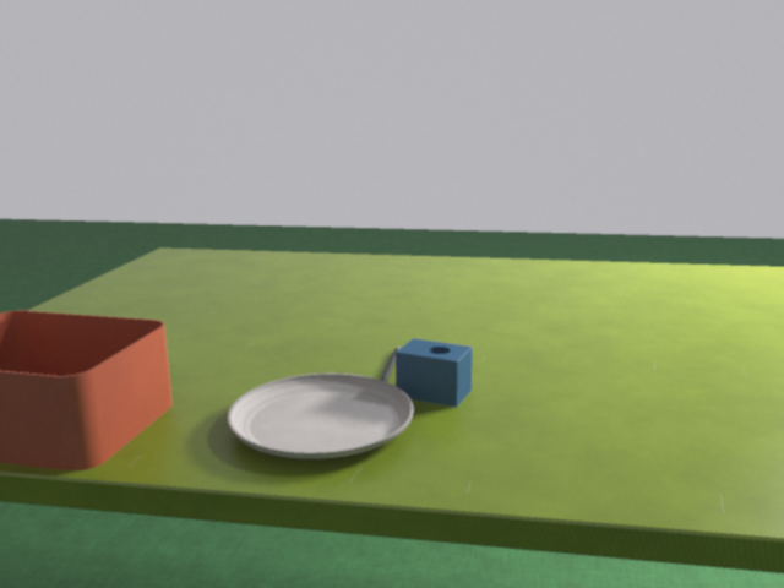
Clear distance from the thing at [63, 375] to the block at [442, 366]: 234 millimeters
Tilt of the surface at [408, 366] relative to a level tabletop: 90°
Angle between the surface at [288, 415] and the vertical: 90°
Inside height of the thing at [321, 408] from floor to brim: 13 millimeters
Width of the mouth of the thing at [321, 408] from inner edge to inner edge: 173 millimeters
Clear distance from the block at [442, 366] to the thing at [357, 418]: 9 millimeters
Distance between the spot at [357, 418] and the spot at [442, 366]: 102 millimeters
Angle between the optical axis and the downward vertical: 74°
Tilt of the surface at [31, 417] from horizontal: 90°
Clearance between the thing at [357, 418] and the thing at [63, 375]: 77 millimeters
